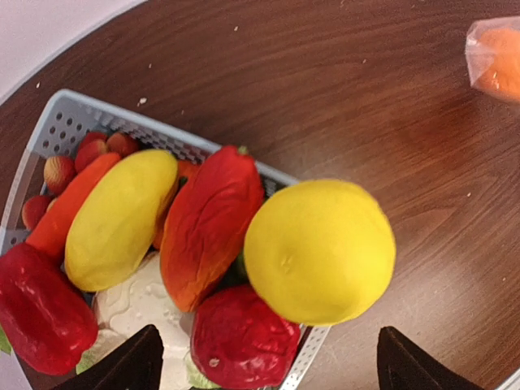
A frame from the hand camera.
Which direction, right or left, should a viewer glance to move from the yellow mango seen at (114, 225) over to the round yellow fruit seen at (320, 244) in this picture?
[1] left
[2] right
2
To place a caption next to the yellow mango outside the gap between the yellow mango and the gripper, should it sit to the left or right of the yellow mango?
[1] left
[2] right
1
